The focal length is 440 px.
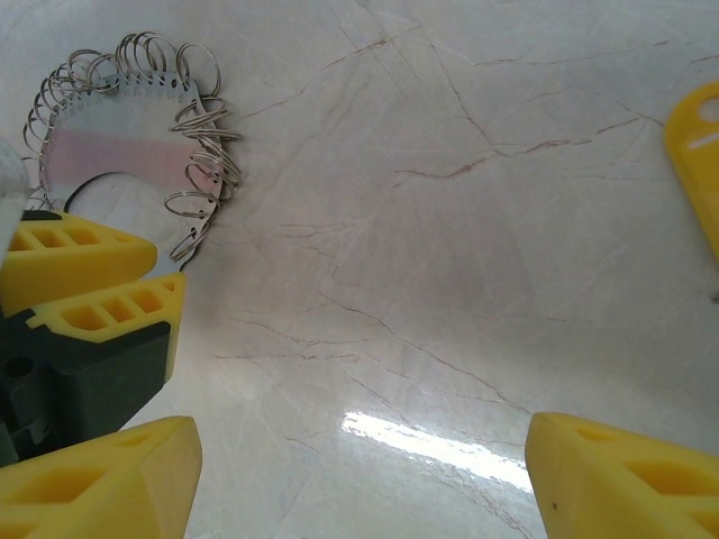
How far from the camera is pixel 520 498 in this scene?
0.13 metres

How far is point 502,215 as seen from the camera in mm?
127

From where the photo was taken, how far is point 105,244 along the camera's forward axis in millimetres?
164

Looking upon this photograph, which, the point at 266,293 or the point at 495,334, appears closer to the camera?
the point at 495,334

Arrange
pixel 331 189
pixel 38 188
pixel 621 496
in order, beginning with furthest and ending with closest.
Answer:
1. pixel 38 188
2. pixel 331 189
3. pixel 621 496

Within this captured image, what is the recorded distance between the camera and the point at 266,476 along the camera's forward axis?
0.592 feet

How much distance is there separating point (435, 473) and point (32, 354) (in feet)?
0.40

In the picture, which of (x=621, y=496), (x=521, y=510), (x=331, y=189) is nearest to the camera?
(x=621, y=496)

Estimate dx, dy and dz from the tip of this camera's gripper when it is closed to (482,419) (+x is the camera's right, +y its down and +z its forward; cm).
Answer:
(3.7, 0.9, 3.9)

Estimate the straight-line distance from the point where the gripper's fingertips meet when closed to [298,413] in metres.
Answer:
0.08

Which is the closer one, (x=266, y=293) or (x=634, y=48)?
(x=634, y=48)

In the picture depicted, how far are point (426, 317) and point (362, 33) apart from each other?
0.326 ft

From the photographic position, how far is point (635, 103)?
10.9cm

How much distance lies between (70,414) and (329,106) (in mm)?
130

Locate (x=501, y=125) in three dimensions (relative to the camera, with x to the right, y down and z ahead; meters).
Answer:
(0.043, -0.042, 0.127)

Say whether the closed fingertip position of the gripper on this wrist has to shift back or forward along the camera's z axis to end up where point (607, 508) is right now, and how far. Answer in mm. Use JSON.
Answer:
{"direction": "back", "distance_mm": 28}

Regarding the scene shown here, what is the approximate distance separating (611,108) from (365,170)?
0.07 meters

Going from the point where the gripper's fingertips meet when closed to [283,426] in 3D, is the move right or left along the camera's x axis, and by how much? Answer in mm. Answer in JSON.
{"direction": "left", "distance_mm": 29}

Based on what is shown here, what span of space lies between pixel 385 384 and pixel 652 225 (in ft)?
0.29

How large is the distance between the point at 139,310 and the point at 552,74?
0.476 ft

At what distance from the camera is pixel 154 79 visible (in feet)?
0.70

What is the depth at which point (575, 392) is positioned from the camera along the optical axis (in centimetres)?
11.8

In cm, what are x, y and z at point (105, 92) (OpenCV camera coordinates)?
(-13.5, -9.7, 23.7)

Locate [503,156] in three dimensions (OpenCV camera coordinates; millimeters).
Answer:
(43, -33, 127)

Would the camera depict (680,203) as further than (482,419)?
No

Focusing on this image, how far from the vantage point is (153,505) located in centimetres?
7.5

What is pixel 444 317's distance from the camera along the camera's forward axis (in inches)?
5.41
